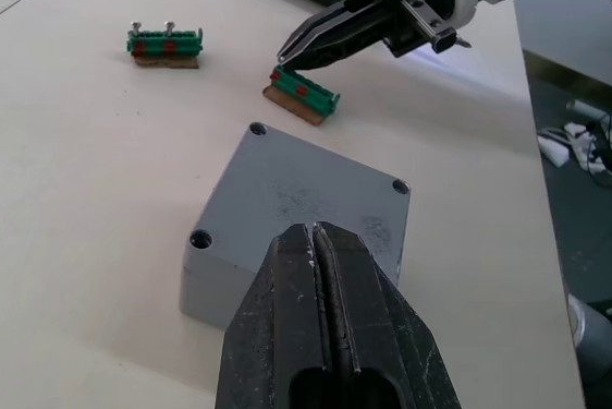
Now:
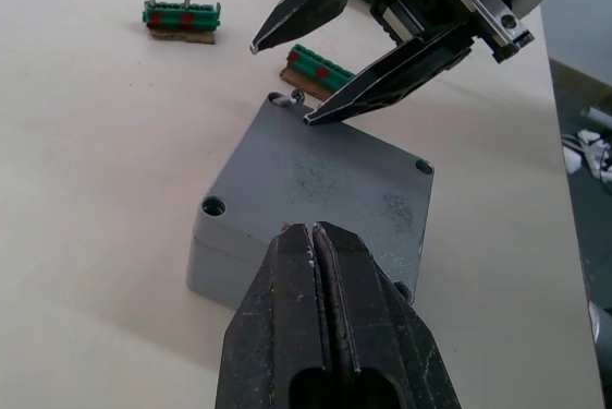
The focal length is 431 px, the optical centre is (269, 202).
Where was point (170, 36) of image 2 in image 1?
[154, 63]
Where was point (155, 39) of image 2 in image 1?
[140, 67]
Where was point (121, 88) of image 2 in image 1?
[109, 118]
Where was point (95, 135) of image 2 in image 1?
[85, 167]
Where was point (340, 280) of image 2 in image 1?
on the gripper
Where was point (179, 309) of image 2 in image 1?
[172, 333]
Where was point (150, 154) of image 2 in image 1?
[140, 182]
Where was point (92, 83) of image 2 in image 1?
[80, 115]
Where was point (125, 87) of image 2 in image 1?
[113, 117]
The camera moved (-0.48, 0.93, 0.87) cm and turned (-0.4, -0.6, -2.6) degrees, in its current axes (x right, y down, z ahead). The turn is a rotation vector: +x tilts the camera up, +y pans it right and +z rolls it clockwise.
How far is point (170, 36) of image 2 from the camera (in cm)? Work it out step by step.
Match in image 1: (154, 63)
Lens distortion: small
With the camera's turn undone = (154, 63) rotated by (0.4, 0.6, 2.6) degrees = (165, 55)
Parallax in y = 55 - 36 = 19 px
Pixels from centre = 55 - 202 = -147 px
Depth = (focal length * move down - pixels from centre * move ahead) / parallax = (431 * 0.93 - (-147) * 0.87) / 19 = (400.83 - (-127.89)) / 19 = 528.72 / 19 = 27.8 cm
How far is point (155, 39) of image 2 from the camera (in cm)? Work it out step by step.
Match in image 1: (140, 67)
Lens distortion: small
With the camera's turn undone = (140, 67) rotated by (0.4, 0.6, 2.6) degrees = (151, 58)
Parallax in y = 58 - 39 = 19 px
Pixels from centre = 58 - 202 = -144 px
Depth = (focal length * move down - pixels from centre * move ahead) / parallax = (431 * 0.93 - (-144) * 0.87) / 19 = (400.83 - (-125.28)) / 19 = 526.11 / 19 = 27.7 cm
